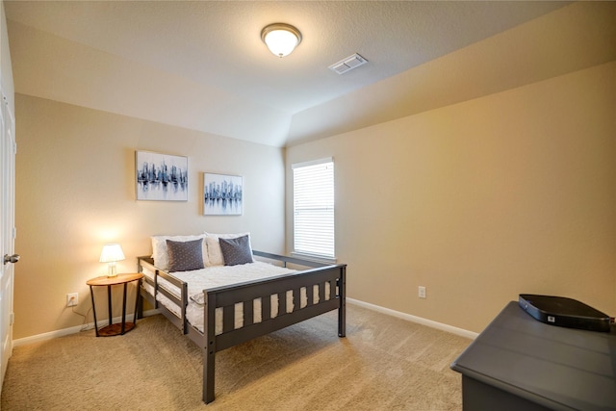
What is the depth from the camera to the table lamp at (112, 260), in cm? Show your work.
Opposite edges: (112, 243), (112, 277)
Real size across the view ~ 34.3 cm
Size in the image = 277 - 243 = 34 px
Focal length ~ 280 px
Depth = focal length * real size / size in the image = 280 * 34.3 / 34 = 282.5 cm
